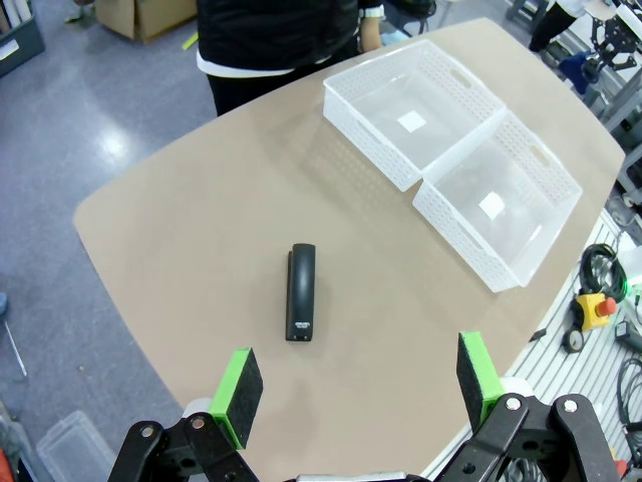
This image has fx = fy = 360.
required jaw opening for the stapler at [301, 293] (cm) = 3.3
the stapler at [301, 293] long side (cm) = 11.6
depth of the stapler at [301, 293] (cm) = 42.1
